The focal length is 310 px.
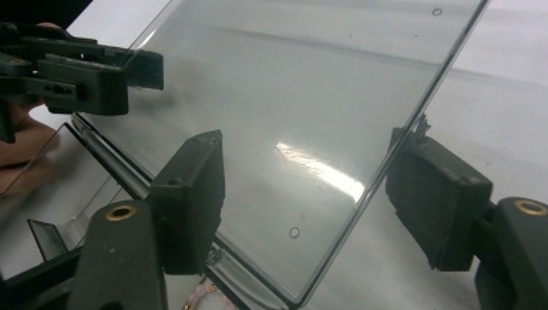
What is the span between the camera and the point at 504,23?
0.437 feet

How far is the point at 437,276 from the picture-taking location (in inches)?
3.96

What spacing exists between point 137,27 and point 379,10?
253mm

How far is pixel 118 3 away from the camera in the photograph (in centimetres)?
38.2

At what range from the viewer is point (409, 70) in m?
0.145

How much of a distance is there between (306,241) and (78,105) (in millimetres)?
129

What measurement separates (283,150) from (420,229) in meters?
0.088

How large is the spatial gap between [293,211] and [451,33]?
11.2cm

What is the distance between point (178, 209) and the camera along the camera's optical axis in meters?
0.069

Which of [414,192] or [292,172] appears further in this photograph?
[292,172]

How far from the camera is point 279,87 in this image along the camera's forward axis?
7.12 inches

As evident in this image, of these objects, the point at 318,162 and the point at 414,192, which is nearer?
the point at 414,192

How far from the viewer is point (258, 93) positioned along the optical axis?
0.186 meters

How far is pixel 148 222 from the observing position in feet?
0.209

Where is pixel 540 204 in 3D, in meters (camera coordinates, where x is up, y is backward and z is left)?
(-0.010, -0.061, -0.055)

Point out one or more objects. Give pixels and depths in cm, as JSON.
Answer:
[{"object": "lid", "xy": [303, 77], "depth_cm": 17.5}]

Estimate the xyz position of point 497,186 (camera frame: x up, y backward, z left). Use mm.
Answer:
(-11, -105, -78)

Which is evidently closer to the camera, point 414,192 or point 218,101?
point 414,192
